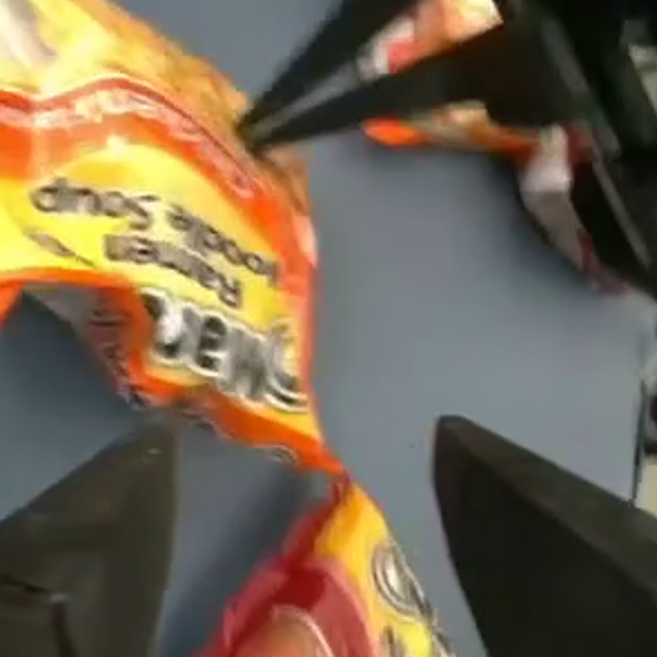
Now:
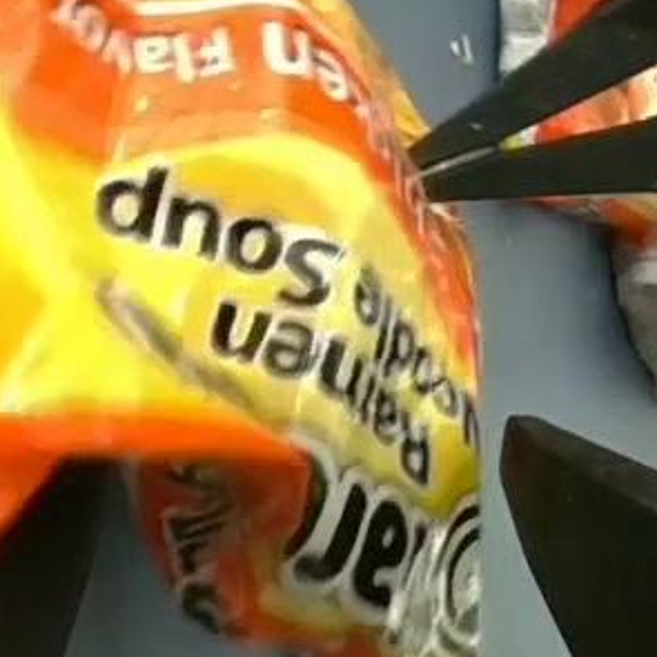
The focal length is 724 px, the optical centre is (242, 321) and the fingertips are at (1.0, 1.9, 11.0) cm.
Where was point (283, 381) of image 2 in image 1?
[140, 266]
